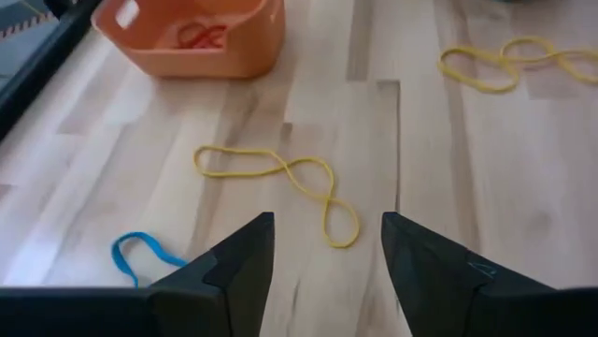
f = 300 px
Relative to where the jaws point in the wrist view, the orange basket at column 185, row 37 is 7.8 cm up.
Aligning the TCP with the orange basket at column 185, row 37 requires a shift to the left.
